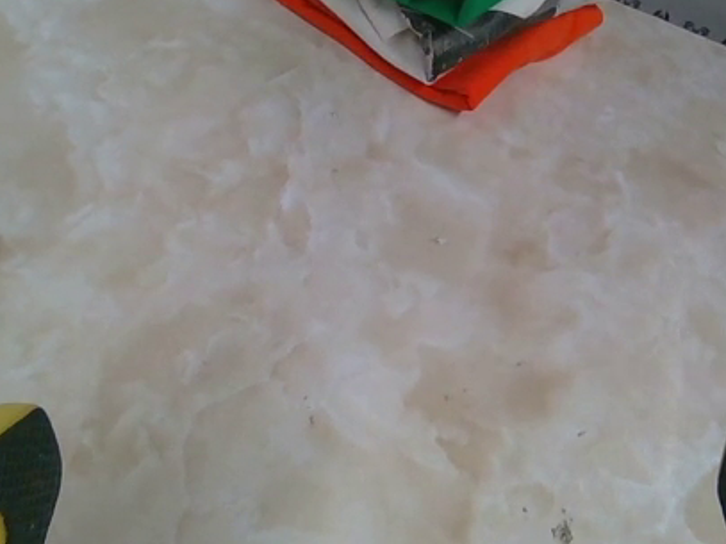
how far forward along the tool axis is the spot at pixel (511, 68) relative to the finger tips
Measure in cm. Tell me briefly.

30.7 cm ahead.

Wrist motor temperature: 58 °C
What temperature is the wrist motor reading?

58 °C

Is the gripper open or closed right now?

It looks open.

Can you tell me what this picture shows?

A beige and white marbled surface with a few dark specks, a stack of folded orange, white, green and grey material at the top, and parts of the gripper at the lower edges.

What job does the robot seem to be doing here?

It may be about to handle the pile of folded, fabric-like items, though the photo doesn't make the task certain.

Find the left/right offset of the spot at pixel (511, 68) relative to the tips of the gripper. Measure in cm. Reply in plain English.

6.7 cm to the right to line up with the spot at pixel (511, 68).

